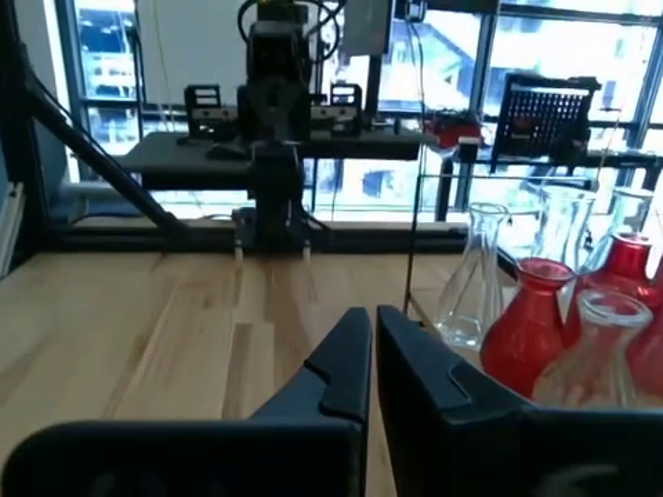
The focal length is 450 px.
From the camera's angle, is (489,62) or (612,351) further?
(489,62)

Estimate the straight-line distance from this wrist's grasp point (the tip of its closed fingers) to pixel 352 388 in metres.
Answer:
0.044

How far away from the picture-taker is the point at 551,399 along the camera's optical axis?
28.6cm

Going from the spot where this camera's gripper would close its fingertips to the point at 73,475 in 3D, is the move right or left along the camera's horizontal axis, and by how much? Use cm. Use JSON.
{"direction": "left", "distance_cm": 3.1}

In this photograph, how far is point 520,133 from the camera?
2.339 m

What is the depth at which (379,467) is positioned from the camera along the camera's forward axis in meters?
0.339

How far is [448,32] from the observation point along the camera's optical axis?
3.459 meters

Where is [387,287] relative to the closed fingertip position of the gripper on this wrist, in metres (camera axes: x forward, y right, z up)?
(0.525, 0.069, -0.037)

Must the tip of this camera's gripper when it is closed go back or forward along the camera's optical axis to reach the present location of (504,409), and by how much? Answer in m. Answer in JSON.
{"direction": "back", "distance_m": 0.050}

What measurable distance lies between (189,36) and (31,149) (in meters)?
2.564

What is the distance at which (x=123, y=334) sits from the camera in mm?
486

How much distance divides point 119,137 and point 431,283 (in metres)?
3.359

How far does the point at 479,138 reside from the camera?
100.33 inches

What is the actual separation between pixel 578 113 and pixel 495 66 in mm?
1541

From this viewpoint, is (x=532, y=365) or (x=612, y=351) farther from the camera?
(x=532, y=365)

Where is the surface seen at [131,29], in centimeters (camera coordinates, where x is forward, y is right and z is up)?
(286.0, -128.7, 141.0)

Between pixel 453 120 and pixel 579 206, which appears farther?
pixel 453 120

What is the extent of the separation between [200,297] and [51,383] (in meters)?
0.202

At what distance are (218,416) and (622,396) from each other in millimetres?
296

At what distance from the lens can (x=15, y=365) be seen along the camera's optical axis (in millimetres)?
424

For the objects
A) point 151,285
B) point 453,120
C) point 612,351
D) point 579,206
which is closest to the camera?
point 612,351

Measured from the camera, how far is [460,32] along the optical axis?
3.465 meters

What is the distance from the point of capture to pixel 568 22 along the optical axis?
3545mm

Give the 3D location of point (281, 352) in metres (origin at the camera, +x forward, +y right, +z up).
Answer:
(0.473, -0.053, -0.110)

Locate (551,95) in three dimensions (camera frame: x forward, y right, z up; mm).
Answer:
(2278, 1121, 778)

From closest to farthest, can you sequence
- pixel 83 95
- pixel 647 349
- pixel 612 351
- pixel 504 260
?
1. pixel 612 351
2. pixel 647 349
3. pixel 504 260
4. pixel 83 95

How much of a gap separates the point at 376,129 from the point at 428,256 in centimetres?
54.6
